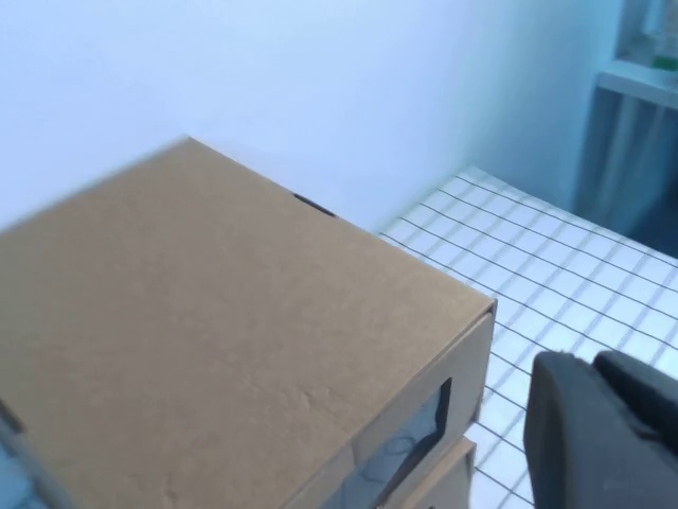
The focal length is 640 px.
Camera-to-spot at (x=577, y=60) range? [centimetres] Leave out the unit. 109.9
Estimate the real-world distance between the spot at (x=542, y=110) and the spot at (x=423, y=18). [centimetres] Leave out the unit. 42.6
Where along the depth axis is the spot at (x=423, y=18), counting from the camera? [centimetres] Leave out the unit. 74.4
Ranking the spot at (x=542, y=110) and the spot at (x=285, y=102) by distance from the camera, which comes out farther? spot at (x=542, y=110)
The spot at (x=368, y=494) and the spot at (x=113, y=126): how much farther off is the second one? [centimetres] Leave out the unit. 10.5
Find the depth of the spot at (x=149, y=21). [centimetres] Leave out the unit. 49.3
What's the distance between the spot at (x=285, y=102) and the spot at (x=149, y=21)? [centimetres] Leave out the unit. 17.6
